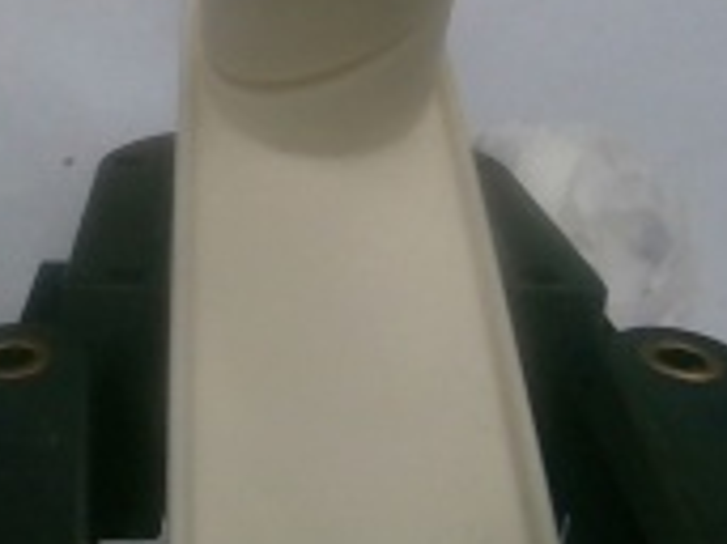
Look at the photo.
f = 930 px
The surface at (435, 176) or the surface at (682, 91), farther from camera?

The surface at (682, 91).

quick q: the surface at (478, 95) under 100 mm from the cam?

No.

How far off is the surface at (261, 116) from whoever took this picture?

91 mm.

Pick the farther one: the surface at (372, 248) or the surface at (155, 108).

The surface at (155, 108).

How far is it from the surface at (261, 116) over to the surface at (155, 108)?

127 mm.

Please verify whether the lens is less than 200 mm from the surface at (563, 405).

Yes.

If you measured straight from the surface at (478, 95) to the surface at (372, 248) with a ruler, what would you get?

153 mm.

